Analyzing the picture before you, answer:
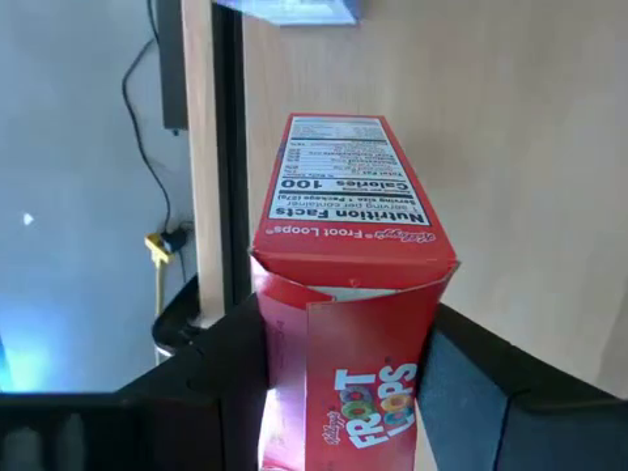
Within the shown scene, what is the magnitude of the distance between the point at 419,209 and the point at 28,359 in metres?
1.941

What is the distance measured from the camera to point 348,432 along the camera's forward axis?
91 millimetres

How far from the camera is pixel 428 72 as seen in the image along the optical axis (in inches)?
7.54

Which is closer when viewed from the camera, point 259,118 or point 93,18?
point 259,118

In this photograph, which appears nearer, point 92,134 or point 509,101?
point 509,101

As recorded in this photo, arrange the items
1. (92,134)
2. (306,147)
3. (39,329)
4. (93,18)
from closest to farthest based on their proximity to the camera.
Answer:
(306,147), (93,18), (92,134), (39,329)

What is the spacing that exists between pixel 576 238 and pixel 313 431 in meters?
0.178

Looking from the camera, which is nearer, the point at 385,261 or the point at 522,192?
the point at 385,261

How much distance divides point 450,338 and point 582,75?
6.38 inches

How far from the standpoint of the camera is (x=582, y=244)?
0.208 metres

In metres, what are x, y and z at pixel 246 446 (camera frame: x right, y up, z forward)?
(-0.012, -0.037, 0.073)

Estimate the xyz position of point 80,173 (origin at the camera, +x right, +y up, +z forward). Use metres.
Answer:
(-0.703, 0.187, 1.253)

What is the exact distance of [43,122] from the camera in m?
1.212

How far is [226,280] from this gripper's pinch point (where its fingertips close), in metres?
0.183

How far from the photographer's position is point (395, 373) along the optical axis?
0.281 ft

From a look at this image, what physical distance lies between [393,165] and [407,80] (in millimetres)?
99

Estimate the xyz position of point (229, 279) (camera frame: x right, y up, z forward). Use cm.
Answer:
(-5.6, -2.9, 27.8)

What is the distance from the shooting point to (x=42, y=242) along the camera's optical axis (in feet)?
4.504

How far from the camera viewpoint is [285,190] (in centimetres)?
9.8

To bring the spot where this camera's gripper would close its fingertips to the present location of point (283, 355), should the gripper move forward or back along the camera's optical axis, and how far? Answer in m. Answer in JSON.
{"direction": "back", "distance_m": 0.025}

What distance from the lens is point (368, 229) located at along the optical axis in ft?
0.273

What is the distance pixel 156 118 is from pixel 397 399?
1202 mm

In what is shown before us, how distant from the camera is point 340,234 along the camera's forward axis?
8.1 cm

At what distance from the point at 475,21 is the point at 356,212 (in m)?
0.140

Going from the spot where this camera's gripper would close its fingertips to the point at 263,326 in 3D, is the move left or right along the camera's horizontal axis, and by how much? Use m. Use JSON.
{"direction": "left", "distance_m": 0.018}

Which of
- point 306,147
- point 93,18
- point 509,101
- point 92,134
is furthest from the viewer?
point 92,134

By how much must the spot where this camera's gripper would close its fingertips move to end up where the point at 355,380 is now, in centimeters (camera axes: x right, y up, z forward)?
(0.1, -0.9, -2.4)
